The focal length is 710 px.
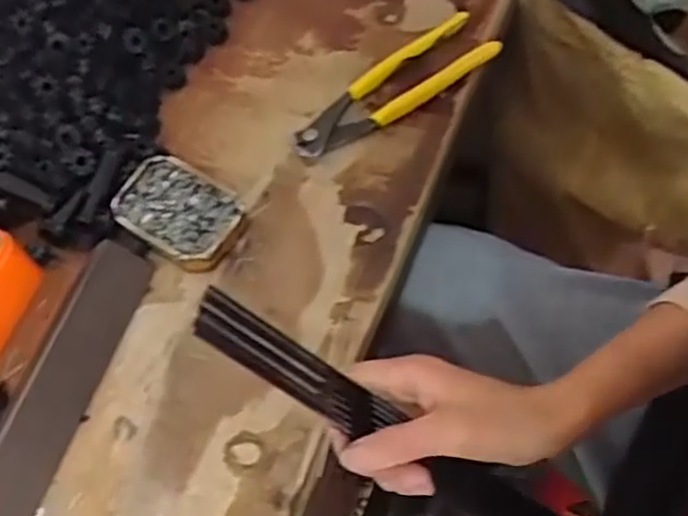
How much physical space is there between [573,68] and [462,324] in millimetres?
271

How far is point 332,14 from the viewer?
57.5cm

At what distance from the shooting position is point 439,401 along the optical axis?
0.384m

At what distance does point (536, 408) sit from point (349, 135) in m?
0.237

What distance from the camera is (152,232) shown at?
0.481 m

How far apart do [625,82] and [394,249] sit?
0.892ft

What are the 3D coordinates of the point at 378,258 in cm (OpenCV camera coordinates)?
(2.3, 0.0, 47.3)

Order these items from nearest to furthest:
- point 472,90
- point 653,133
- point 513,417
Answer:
point 513,417, point 472,90, point 653,133

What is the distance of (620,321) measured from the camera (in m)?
0.517

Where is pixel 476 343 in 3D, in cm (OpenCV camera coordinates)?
(9.5, 6.2, 50.8)

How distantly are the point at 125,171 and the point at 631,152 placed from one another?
16.78 inches

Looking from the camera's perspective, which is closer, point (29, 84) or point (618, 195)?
point (29, 84)

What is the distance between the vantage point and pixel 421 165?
501mm

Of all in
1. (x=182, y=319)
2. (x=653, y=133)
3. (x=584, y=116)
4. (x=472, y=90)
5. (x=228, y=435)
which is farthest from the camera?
(x=584, y=116)

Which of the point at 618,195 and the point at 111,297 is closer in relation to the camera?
the point at 111,297

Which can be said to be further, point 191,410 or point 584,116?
point 584,116

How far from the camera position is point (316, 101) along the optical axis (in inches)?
21.09

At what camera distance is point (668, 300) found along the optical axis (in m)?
0.445

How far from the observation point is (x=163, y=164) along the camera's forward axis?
0.503 meters

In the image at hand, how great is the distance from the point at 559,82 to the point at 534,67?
0.027 meters

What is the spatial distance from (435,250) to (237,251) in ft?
0.465

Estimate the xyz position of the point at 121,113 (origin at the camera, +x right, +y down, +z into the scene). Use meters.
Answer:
(-0.163, -0.105, 0.524)

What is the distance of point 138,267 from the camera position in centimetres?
47.8
